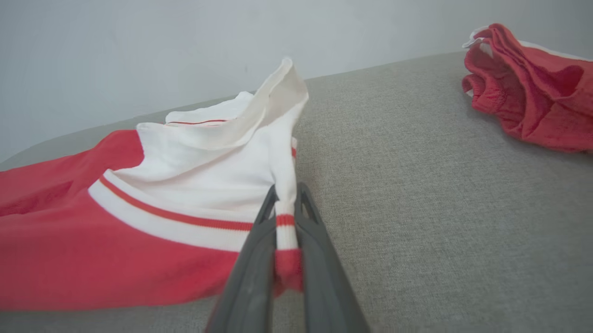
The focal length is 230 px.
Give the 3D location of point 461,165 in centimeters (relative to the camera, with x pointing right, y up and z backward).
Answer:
(12.7, 1.4, -17.2)

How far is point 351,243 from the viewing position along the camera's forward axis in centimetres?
14.5

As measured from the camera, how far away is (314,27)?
1.592ft

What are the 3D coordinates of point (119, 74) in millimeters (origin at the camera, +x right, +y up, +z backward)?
(-437, 273, -549)

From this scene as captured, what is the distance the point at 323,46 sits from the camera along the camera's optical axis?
50.7 centimetres

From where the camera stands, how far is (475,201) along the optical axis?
0.494ft

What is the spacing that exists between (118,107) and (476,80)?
76.8 centimetres

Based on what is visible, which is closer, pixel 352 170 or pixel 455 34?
pixel 352 170

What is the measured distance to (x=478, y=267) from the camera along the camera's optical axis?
0.124 metres

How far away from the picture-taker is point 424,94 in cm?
25.6

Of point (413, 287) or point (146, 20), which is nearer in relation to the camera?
point (413, 287)

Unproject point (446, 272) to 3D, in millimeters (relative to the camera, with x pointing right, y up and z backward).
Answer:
(84, -49, -125)

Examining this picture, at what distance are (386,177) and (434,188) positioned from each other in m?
0.034

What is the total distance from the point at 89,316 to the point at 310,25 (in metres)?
0.570

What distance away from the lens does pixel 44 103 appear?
591mm

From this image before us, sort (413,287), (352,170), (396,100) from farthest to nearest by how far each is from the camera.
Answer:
(396,100)
(352,170)
(413,287)

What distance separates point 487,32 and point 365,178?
19.8 cm

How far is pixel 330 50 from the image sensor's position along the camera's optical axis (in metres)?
0.510

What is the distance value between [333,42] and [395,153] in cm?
42.2

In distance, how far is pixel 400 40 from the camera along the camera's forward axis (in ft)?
1.616

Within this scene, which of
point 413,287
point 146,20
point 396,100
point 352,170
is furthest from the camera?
point 146,20

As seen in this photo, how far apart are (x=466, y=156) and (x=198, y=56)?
57.4 cm

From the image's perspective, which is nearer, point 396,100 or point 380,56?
point 396,100
